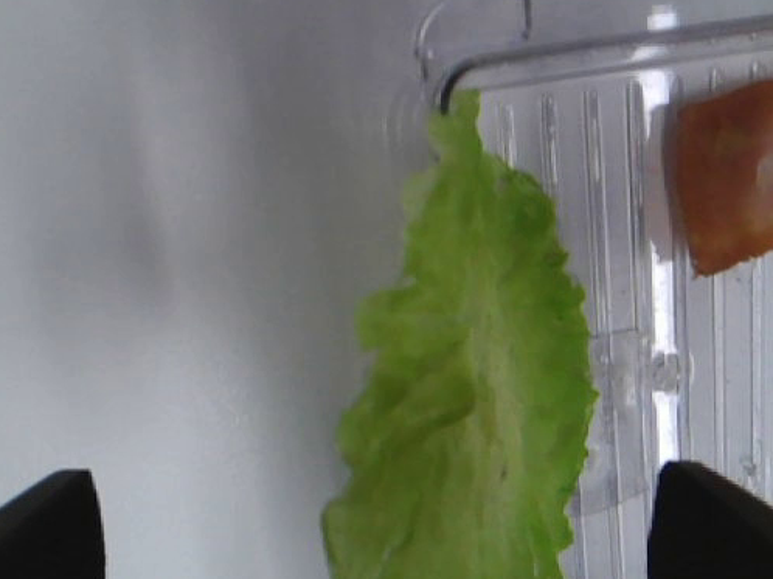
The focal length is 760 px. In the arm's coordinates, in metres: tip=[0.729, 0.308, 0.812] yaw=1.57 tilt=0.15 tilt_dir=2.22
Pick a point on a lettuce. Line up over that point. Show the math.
Lettuce: pixel (463, 433)
Spot straight below the gripper: (375, 519)
Offset right in the picture ≈ 0.017 m
Offset up in the picture ≈ 0.008 m
Picture right, in the arm's axes = (cos(yaw), sin(yaw)) = (cos(1.57), sin(1.57)) = (0.001, 1.000)
Picture up, in the arm's axes = (-sin(yaw), cos(yaw)) = (-1.000, 0.001)
Move = offset right × picture right + offset up × picture up = 0.017 × (0.001, 1.000) + 0.008 × (-1.000, 0.001) = (-0.008, 0.017) m
Goal = tip + move = (0.729, 0.308) + (-0.008, 0.017) = (0.721, 0.325) m
Length of the move = √((-0.008)² + 0.017²) = 0.019 m
Lined up already (within 0.02 m)? 0.019 < 0.02, so yes
